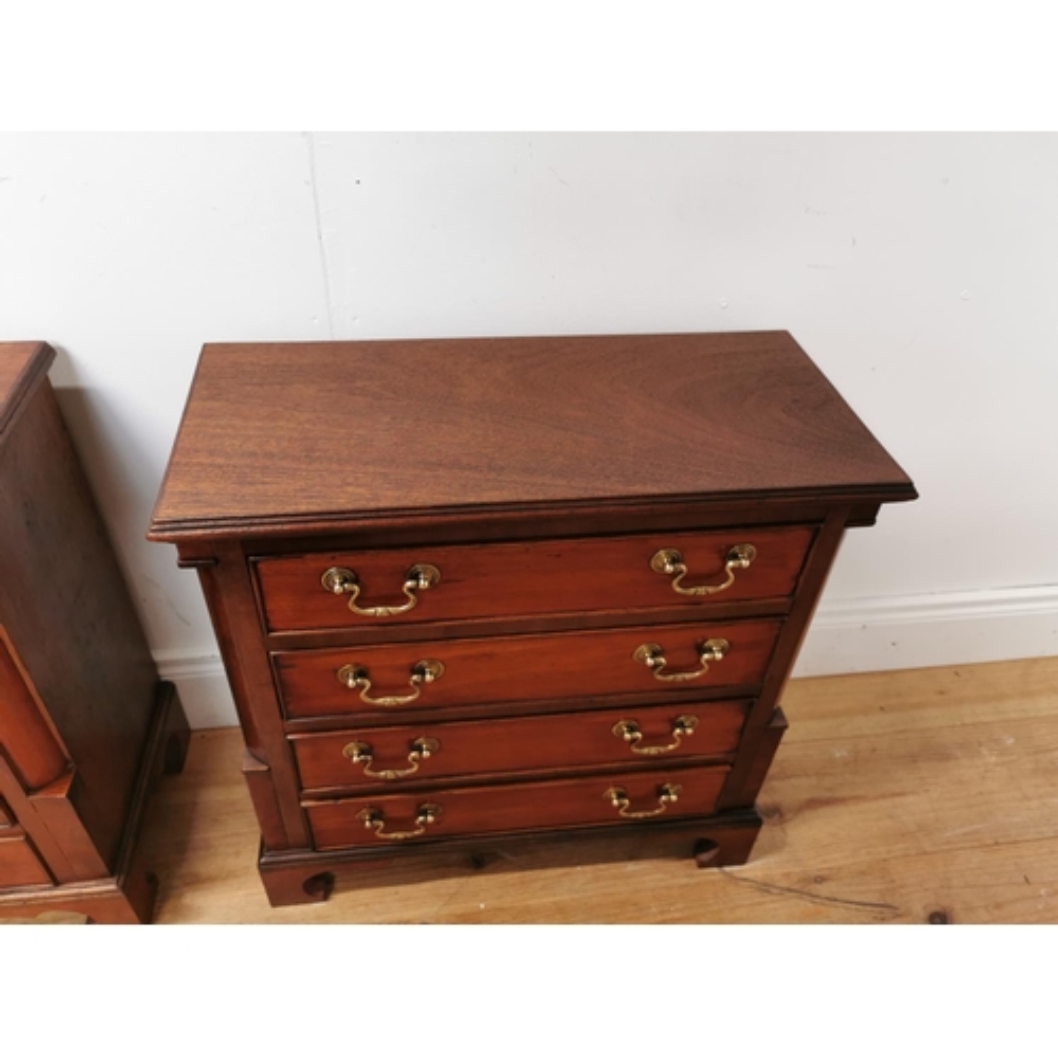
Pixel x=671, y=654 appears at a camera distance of 1.22 metres.
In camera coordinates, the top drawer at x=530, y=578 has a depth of 1.13 metres.
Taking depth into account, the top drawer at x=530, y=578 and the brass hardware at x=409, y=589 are 0.12 metres apart.
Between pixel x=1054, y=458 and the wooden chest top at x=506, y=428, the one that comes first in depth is the wooden chest top at x=506, y=428.
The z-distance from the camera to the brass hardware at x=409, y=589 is 1.10 metres.
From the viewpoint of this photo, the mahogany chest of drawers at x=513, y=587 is 1.13 metres away.
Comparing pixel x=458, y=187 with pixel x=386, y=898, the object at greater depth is pixel x=386, y=898.
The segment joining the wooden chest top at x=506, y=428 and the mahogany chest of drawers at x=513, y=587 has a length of 0.16 metres.
